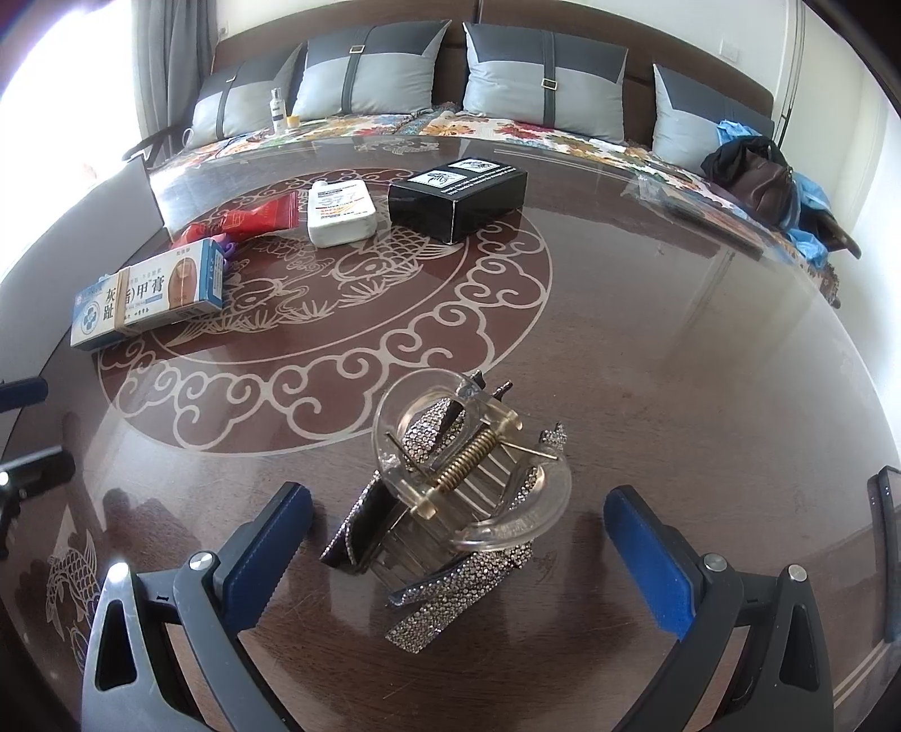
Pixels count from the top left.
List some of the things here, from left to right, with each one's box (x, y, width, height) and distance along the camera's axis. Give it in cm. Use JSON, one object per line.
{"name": "red tube", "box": [173, 190, 126, 57], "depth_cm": 21.2}
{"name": "white plastic bottle", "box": [307, 180, 70, 68], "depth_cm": 21.2}
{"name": "rhinestone hair claw clip", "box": [322, 368, 249, 285], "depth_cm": 8.0}
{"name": "black box", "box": [388, 158, 139, 85], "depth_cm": 19.3}

